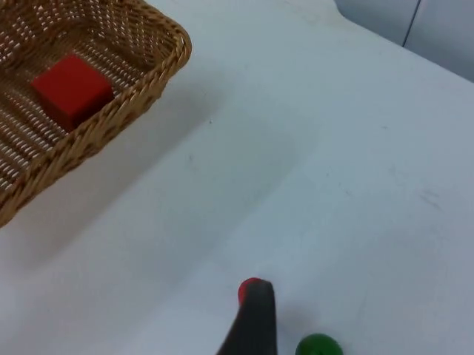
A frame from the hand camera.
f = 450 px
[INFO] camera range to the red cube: 18 in
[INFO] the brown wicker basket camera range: 22 in
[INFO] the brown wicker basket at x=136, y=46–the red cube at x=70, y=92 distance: 5 in
